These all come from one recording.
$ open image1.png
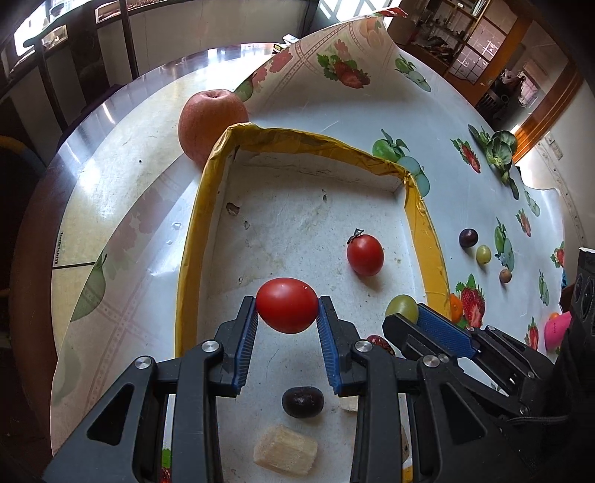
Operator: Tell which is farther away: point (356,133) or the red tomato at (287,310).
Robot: point (356,133)
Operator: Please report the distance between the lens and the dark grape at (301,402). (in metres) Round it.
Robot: 0.12 metres
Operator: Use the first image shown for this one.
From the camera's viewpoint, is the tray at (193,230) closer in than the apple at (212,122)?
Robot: yes
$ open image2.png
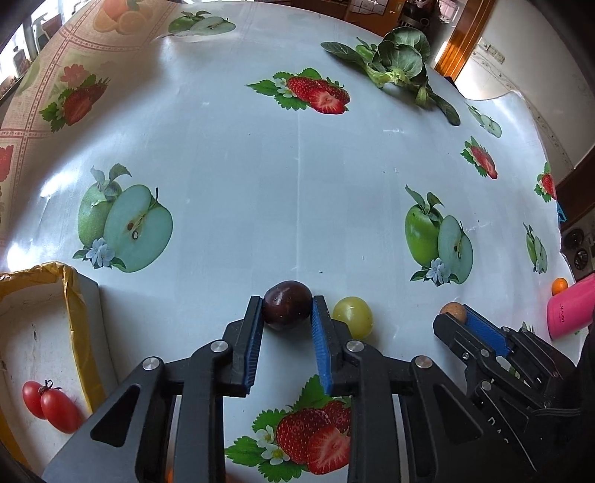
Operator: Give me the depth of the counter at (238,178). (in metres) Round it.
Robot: 0.14 metres
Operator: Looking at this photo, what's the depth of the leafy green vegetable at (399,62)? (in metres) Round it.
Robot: 0.20 metres
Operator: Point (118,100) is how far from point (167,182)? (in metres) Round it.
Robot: 0.13 metres
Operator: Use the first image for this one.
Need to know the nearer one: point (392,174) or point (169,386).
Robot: point (169,386)
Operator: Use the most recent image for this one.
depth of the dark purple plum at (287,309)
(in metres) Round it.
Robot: 0.11 metres
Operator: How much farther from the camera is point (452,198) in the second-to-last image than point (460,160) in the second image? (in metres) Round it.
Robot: 0.05 metres
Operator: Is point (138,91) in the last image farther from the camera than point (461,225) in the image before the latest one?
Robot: no
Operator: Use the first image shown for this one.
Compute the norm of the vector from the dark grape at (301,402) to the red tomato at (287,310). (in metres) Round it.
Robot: 0.07 metres
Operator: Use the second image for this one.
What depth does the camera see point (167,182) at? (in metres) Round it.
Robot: 0.14 metres
